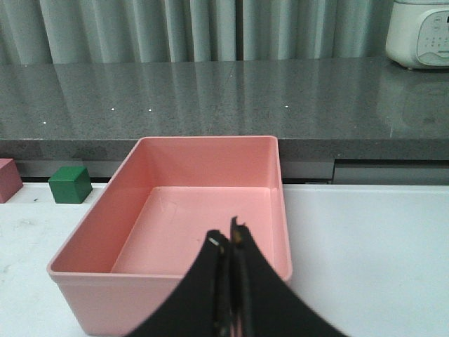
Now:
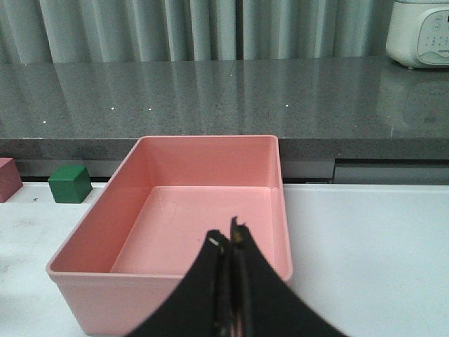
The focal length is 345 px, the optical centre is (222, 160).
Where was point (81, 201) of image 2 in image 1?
[81, 202]
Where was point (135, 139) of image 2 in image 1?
[135, 140]
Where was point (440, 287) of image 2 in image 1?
[440, 287]
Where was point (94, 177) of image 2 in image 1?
[94, 178]
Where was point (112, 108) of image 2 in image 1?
[112, 109]
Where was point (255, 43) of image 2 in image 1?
[254, 44]
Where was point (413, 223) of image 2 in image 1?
[412, 223]
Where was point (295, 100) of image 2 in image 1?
[295, 100]
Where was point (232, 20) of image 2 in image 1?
[232, 20]
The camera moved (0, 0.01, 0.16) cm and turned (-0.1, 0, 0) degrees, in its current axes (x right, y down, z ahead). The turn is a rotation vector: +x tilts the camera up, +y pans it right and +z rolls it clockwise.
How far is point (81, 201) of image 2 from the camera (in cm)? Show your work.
Same point in image 1: (81, 202)
Lens distortion: small
Corrected for the turn = (81, 202) rotated by (0.1, 0, 0) degrees = (81, 201)
Parallax in x = 81 - 81 = 0 px, too small to triangulate
Depth: about 61.3 cm
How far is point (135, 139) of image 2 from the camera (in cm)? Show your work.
Same point in image 1: (135, 140)
Lens distortion: small
Corrected for the turn = (135, 140) rotated by (0.1, 0, 0) degrees = (135, 139)
Parallax in x = 135 - 135 = 0 px, too small to triangulate
Depth: about 62.0 cm
